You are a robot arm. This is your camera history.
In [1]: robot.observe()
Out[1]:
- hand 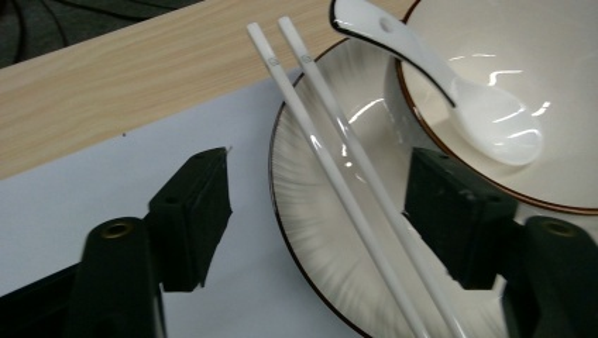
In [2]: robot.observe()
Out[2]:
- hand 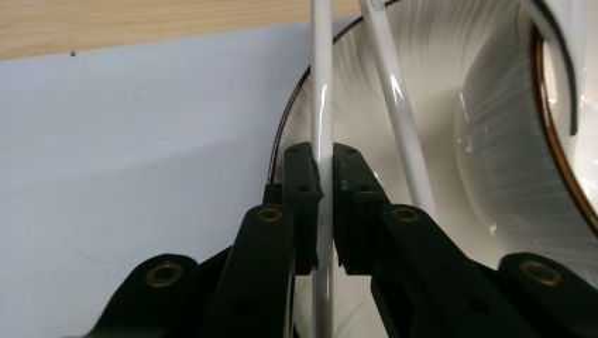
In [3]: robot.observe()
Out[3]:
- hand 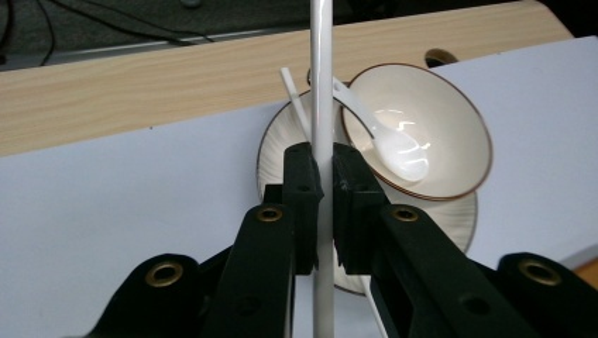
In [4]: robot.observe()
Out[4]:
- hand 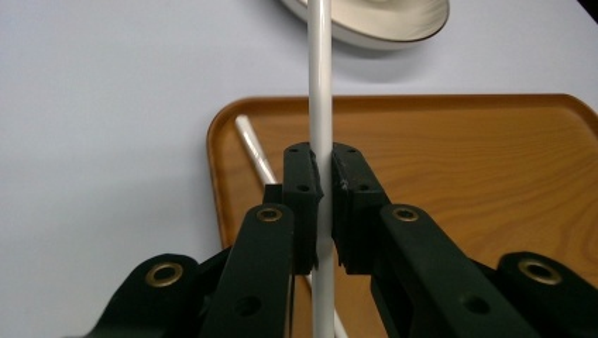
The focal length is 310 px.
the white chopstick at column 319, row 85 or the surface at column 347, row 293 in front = white chopstick at column 319, row 85
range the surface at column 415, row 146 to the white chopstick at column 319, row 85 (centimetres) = 15
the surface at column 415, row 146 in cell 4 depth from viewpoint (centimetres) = 22
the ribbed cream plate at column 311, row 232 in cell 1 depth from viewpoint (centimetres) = 15
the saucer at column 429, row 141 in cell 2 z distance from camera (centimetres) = 13
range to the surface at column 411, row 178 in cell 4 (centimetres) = 21
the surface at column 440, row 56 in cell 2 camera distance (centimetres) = 13
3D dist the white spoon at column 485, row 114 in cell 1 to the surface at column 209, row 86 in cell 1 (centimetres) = 18
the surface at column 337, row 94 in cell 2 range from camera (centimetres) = 12
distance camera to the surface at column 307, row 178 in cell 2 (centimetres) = 8
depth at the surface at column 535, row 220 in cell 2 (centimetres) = 7
